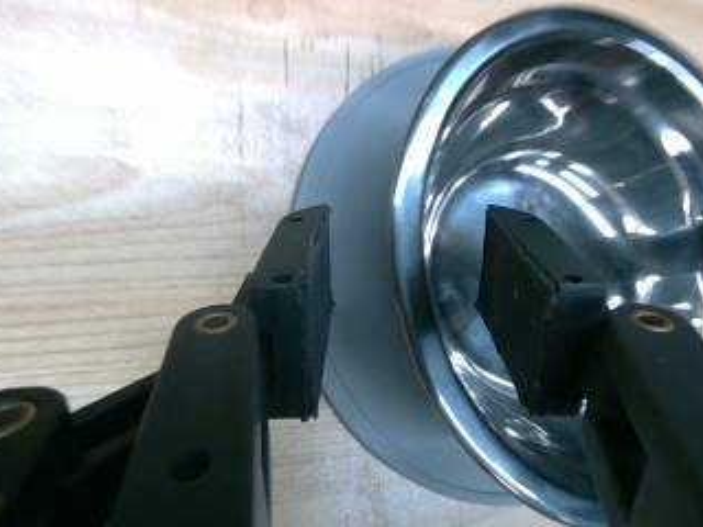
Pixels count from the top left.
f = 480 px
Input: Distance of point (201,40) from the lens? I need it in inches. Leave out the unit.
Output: 5.9
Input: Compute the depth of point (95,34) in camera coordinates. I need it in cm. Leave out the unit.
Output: 13.9
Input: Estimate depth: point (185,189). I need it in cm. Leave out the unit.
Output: 14.1
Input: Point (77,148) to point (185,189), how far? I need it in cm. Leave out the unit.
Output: 2.9
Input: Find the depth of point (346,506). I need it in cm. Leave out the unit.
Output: 14.3
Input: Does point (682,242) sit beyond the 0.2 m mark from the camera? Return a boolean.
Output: false
